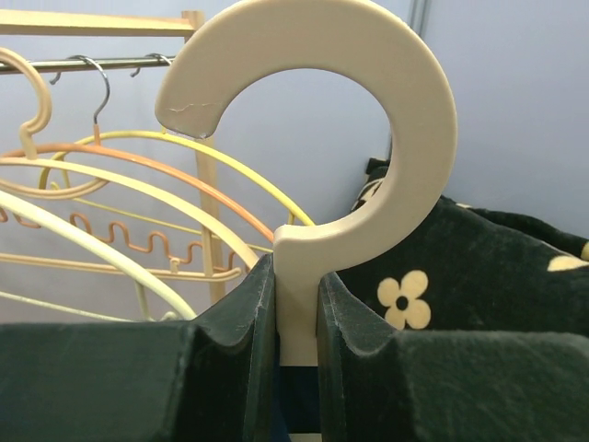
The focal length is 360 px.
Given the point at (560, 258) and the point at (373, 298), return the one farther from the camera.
the point at (560, 258)
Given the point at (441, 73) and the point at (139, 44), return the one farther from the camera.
the point at (139, 44)
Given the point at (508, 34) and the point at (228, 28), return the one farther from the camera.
the point at (508, 34)
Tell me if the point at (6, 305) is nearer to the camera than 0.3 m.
nope
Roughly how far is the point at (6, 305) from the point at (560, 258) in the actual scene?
about 0.837 m
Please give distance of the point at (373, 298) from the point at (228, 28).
about 0.076 m
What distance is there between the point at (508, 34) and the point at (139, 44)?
about 0.611 m
